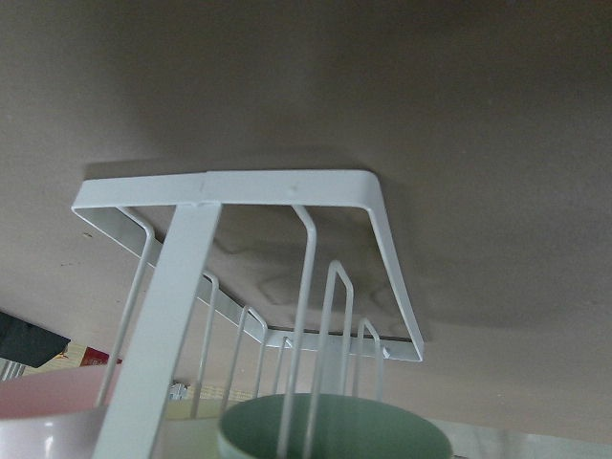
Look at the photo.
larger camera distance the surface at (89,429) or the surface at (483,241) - The surface at (483,241).
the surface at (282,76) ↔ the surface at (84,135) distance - 8.6 centimeters.
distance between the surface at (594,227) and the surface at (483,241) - 3.9 centimeters.
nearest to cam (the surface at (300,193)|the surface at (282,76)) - The surface at (282,76).
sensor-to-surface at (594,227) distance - 15.9 centimeters.
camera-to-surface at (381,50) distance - 10.8 centimeters.
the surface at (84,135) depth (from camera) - 16.2 centimeters.
